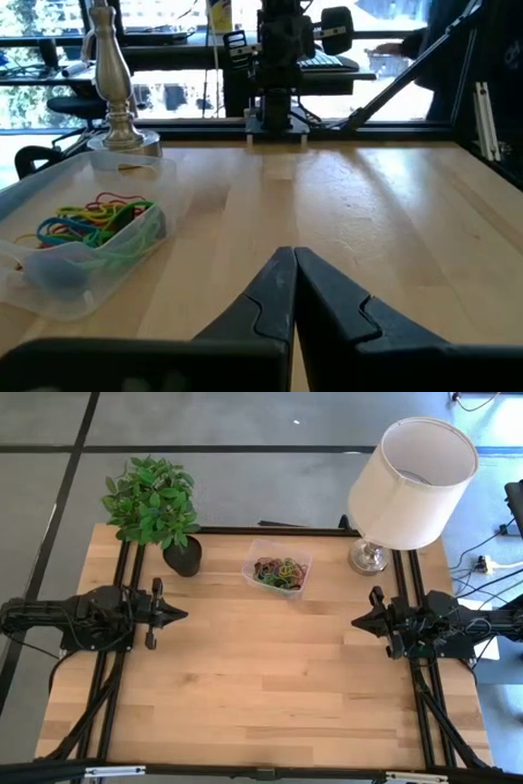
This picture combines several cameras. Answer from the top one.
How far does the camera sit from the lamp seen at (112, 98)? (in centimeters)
56.7
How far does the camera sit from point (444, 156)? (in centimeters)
66.6
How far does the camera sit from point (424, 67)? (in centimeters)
67.3
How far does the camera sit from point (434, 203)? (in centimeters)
50.6
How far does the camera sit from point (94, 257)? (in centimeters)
31.0
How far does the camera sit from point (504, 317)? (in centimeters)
32.0
